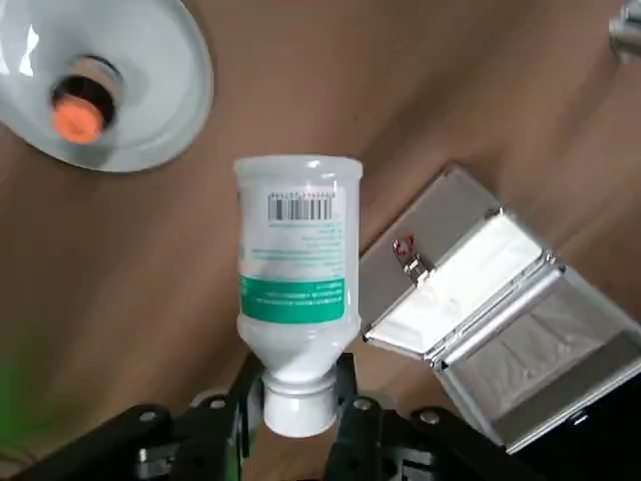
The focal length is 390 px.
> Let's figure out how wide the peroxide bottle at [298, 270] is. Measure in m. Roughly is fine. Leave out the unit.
0.04
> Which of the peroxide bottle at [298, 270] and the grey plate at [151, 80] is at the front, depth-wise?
peroxide bottle
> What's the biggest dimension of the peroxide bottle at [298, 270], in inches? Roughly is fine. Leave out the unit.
4
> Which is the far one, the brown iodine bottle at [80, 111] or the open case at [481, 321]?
open case
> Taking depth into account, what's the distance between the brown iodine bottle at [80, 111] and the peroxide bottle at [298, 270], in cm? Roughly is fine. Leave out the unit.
24
